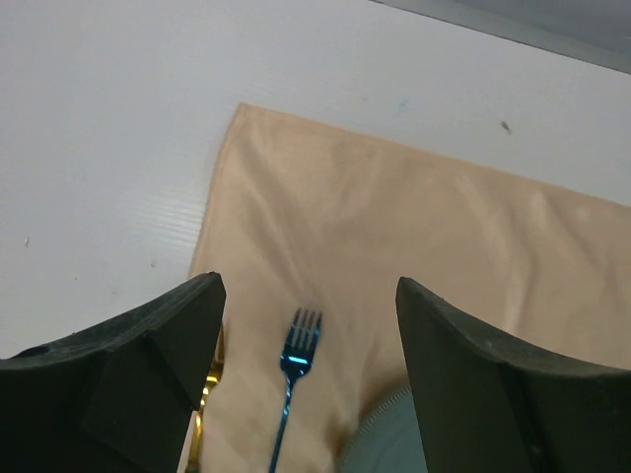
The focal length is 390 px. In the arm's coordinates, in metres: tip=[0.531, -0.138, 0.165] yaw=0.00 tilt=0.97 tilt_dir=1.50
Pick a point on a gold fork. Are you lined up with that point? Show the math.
Gold fork: pixel (195, 450)
Spot straight below the gripper: (298, 275)
Error right in the picture ≈ -0.075 m
Error up in the picture ≈ -0.128 m
Picture right, in the arm's axes = (cos(yaw), sin(yaw)) = (cos(0.00), sin(0.00)) = (1.000, 0.000)
Picture up, in the arm's axes = (-sin(yaw), cos(yaw)) = (0.000, 1.000)
Move = error right * picture right + error up * picture up = -0.075 * (1.000, 0.000) + (-0.128) * (0.000, 1.000) = (-0.075, -0.128) m
Target = tip + move = (0.531, -0.138) + (-0.075, -0.128) = (0.456, -0.266) m
Length of the move = sqrt((-0.075)^2 + (-0.128)^2) = 0.148 m
Lined up (within 0.02 m)? 0.148 >= 0.02, so no
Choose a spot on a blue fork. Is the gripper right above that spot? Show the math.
Blue fork: pixel (297, 357)
Spot straight below the gripper: (298, 275)
Error right in the picture ≈ -0.001 m
Error up in the picture ≈ -0.060 m
Picture right, in the arm's axes = (cos(yaw), sin(yaw)) = (cos(0.00), sin(0.00)) = (1.000, 0.000)
Picture up, in the arm's axes = (-sin(yaw), cos(yaw)) = (0.000, 1.000)
Move = error right * picture right + error up * picture up = -0.001 * (1.000, 0.000) + (-0.060) * (0.000, 1.000) = (-0.001, -0.060) m
Target = tip + move = (0.531, -0.138) + (-0.001, -0.060) = (0.530, -0.198) m
Length of the move = sqrt((-0.001)^2 + (-0.060)^2) = 0.060 m
Lined up (within 0.02 m)? 0.060 >= 0.02, so no
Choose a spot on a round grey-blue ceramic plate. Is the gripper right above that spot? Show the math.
Round grey-blue ceramic plate: pixel (386, 445)
Spot straight below the gripper: (298, 275)
Error right in the picture ≈ 0.064 m
Error up in the picture ≈ -0.123 m
Picture right, in the arm's axes = (cos(yaw), sin(yaw)) = (cos(0.00), sin(0.00)) = (1.000, 0.000)
Picture up, in the arm's axes = (-sin(yaw), cos(yaw)) = (0.000, 1.000)
Move = error right * picture right + error up * picture up = 0.064 * (1.000, 0.000) + (-0.123) * (0.000, 1.000) = (0.064, -0.123) m
Target = tip + move = (0.531, -0.138) + (0.064, -0.123) = (0.595, -0.261) m
Length of the move = sqrt(0.064^2 + (-0.123)^2) = 0.139 m
Lined up (within 0.02 m)? 0.139 >= 0.02, so no
